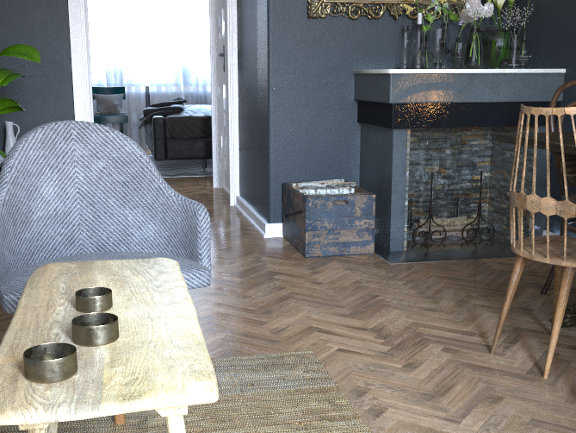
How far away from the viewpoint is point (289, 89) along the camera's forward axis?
4.44 meters

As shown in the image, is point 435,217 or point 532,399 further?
point 435,217

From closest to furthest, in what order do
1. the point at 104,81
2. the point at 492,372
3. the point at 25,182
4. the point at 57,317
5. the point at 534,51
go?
the point at 57,317
the point at 25,182
the point at 492,372
the point at 534,51
the point at 104,81

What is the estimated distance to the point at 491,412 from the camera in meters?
2.18

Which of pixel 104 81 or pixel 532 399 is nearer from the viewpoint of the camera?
pixel 532 399

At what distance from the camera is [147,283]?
1501 mm

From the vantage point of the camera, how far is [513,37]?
425cm

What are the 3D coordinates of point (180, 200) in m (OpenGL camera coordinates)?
(-0.33, 0.05, -2.31)

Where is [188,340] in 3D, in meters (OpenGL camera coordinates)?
(-0.16, -0.19, -1.18)

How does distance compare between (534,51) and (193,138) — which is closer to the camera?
(534,51)

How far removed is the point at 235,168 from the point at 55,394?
182 inches

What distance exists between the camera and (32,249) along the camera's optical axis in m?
2.25

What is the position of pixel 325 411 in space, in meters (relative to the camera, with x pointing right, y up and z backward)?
(0.11, -0.56, -2.17)

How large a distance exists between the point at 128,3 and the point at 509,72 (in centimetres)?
664

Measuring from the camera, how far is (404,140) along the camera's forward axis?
13.3ft

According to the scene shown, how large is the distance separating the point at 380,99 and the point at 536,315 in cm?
152

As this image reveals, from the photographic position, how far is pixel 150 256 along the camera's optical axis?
2284 millimetres

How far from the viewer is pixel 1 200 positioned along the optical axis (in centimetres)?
212

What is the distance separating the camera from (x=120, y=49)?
9596 mm

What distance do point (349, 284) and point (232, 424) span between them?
4.99ft

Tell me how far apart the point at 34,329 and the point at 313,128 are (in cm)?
340

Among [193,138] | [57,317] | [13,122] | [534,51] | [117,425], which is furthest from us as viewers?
[193,138]

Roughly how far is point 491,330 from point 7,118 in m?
3.70
